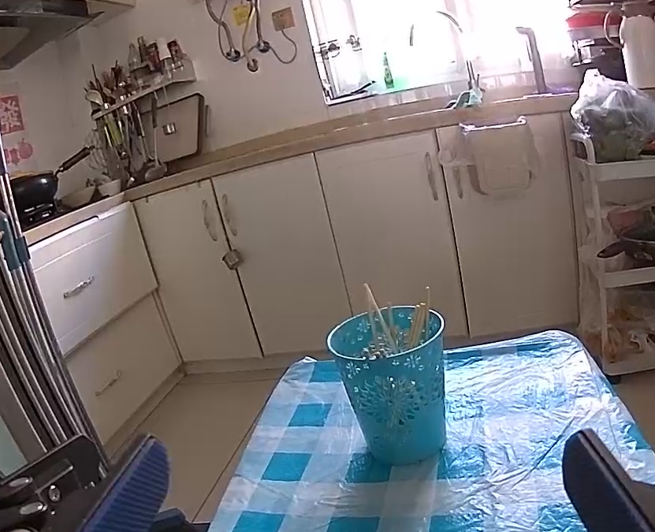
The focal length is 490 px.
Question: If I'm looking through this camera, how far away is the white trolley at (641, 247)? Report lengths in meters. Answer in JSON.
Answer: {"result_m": 1.042}

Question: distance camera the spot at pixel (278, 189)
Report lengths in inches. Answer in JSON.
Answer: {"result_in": 59.7}

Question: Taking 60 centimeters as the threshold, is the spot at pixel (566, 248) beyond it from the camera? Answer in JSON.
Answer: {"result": true}

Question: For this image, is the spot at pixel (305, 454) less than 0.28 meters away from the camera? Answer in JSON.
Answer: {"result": false}

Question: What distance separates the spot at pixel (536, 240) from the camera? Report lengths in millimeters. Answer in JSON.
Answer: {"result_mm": 1343}

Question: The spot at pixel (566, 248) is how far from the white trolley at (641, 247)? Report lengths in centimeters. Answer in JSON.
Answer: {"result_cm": 29.3}

